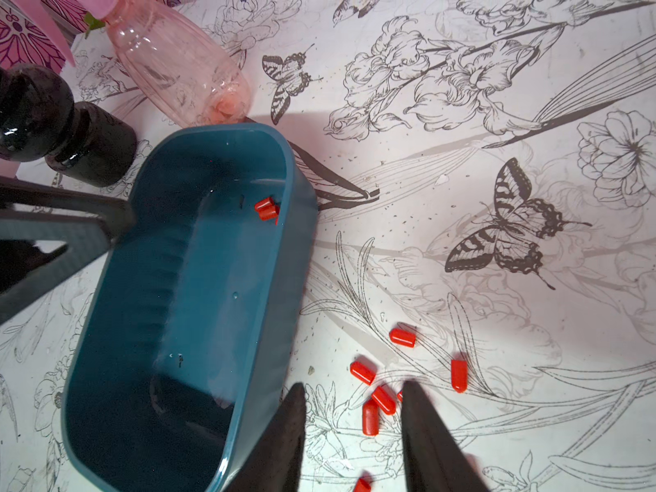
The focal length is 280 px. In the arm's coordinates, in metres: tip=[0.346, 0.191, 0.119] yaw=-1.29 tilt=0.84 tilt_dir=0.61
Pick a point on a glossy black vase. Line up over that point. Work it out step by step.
Glossy black vase: pixel (52, 128)
Spot straight below the gripper: (406, 368)
Gap right in the image: about -0.351 m
Gap up in the image: about 0.213 m
Image right, in the arm's axes = (cos(yaw), sin(yaw)) = (cos(-1.29), sin(-1.29)) = (0.277, -0.961)
Image up, in the arm's axes = (-sin(yaw), cos(yaw)) = (0.961, 0.277)
Move = gap right * image right + gap up * image up = -0.351 * (0.277, -0.961) + 0.213 * (0.961, 0.277) = (0.107, 0.396) m
Target = tip + move = (0.346, 0.191) + (0.107, 0.396) = (0.453, 0.587) m
Distance to move = sqrt(0.107^2 + 0.396^2) = 0.410 m
Lined up to begin with (within 0.02 m)? 0.410 >= 0.02, so no
